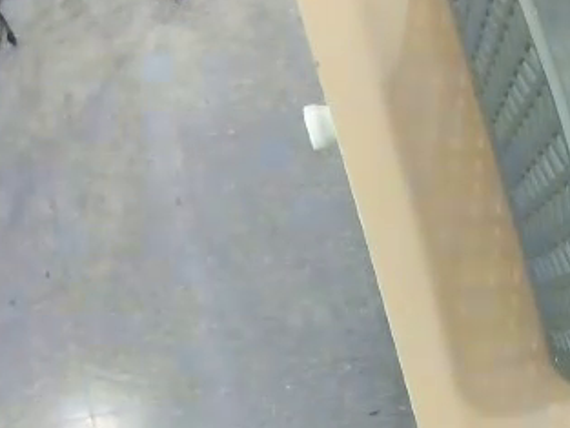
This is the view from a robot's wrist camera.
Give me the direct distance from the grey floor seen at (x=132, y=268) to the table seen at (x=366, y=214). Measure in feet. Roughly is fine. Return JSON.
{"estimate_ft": 3}
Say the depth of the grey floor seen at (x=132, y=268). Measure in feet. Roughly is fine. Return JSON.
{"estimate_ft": 4}
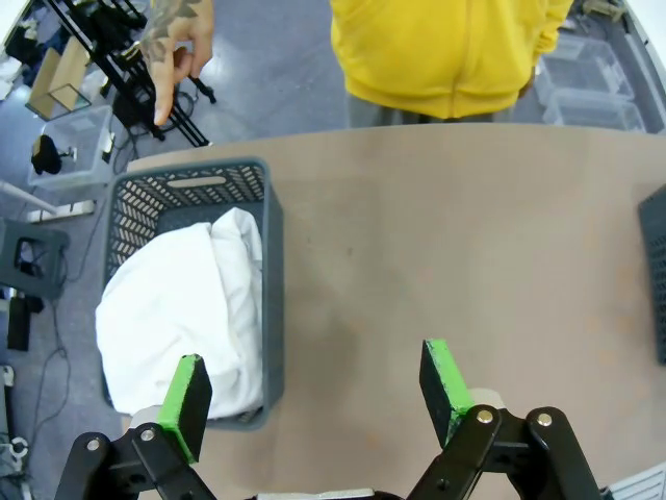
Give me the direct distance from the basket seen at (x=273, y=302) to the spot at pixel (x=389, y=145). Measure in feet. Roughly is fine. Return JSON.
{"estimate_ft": 1}
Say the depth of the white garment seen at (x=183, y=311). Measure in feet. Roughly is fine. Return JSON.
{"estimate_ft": 1}
